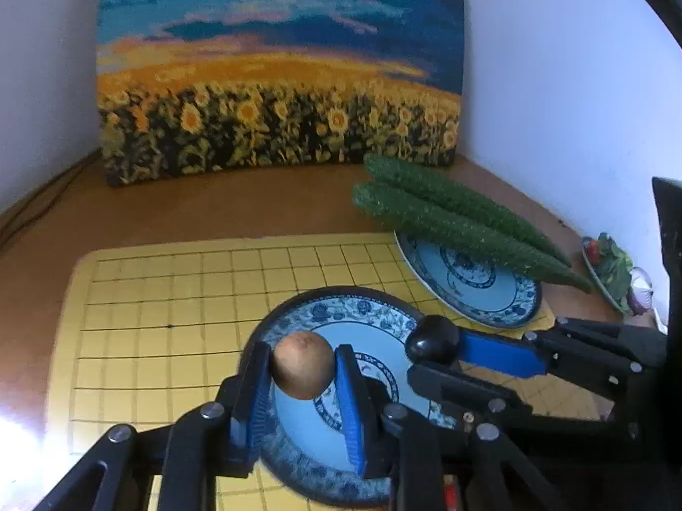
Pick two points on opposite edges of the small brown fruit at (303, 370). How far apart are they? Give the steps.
True size ≈ 2.7 cm
Opposite edges: (303, 330), (303, 400)
Size in the image = 400 − 330 = 70 px
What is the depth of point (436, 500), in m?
0.045
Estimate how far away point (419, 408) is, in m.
0.175
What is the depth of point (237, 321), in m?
0.206
